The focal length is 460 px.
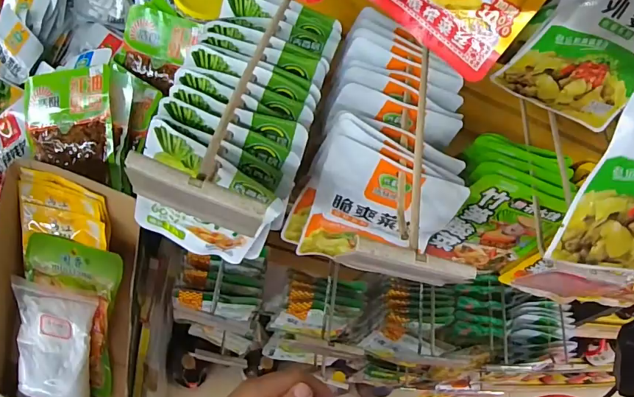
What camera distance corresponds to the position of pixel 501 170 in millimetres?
363

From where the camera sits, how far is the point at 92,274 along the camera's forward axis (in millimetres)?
494

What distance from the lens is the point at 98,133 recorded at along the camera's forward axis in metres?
0.53

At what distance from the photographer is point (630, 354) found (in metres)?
0.24

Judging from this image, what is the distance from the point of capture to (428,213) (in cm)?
35.7

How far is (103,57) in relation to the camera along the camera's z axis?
0.59m

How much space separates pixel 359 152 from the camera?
1.106 feet
